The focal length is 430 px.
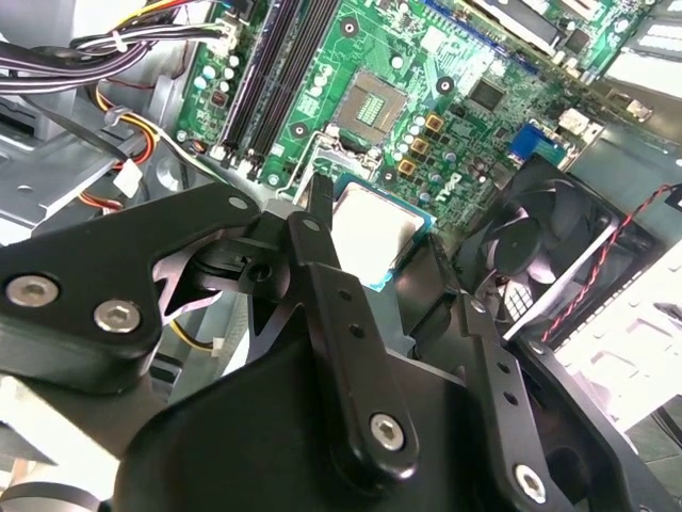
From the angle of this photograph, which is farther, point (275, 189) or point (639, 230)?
point (275, 189)

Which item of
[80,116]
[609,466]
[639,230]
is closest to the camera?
[609,466]

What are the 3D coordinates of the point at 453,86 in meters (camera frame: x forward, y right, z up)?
(0.288, 0.078, 0.115)

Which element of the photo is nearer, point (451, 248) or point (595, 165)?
point (595, 165)

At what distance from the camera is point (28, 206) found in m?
0.188

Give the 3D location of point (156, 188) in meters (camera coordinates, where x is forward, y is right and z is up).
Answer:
(0.338, -0.147, 0.053)

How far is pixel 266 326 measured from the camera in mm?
103

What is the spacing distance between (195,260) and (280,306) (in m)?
0.024

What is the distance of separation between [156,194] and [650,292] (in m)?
0.332

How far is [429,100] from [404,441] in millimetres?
273

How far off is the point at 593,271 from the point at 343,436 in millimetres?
182

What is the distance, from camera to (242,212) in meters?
0.104

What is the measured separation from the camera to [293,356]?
0.076 meters

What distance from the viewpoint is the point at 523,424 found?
8.0 centimetres

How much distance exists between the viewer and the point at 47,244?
0.069 m

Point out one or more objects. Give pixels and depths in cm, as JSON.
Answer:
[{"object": "black fan", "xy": [539, 241], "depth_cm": 22.8}]

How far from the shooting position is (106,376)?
61 millimetres

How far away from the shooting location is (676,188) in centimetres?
18.9
